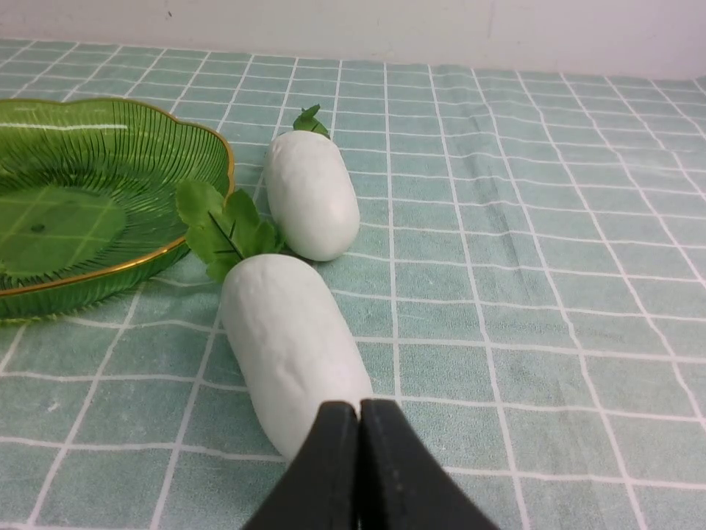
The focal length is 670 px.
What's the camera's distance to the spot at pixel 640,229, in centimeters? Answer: 46.6 cm
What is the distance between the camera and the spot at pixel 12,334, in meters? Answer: 0.334 m
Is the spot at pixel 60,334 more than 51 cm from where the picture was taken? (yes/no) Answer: no
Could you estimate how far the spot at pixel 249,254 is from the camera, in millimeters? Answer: 365 mm
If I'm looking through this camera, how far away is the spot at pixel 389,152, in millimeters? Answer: 554 mm
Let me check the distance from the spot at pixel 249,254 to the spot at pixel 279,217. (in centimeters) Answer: 4.0 cm
